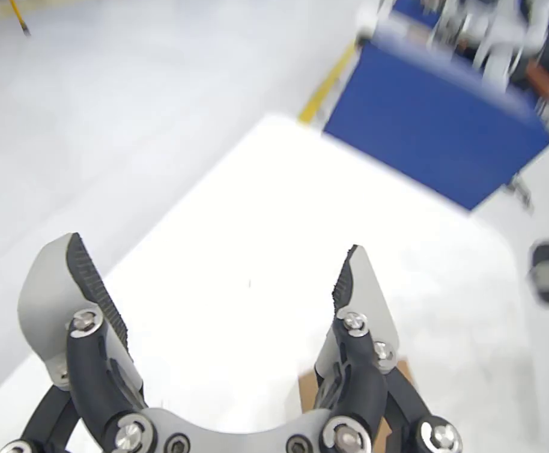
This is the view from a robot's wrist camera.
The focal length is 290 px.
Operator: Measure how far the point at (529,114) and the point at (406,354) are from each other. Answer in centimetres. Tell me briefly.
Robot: It comes to 93.8 cm.
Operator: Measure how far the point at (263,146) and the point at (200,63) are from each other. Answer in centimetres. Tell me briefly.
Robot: It comes to 205.9 cm.
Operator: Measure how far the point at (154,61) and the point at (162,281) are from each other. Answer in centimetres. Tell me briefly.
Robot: It comes to 223.3 cm.
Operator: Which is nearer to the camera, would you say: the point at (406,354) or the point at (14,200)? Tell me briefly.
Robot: Closer: the point at (406,354)
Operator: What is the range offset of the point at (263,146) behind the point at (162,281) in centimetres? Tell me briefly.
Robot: Estimated 24.2 cm.
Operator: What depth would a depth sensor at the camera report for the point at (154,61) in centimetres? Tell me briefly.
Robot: I'd estimate 202.6 cm.
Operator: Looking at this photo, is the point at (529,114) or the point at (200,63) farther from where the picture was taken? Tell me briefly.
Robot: The point at (200,63) lies farther out.
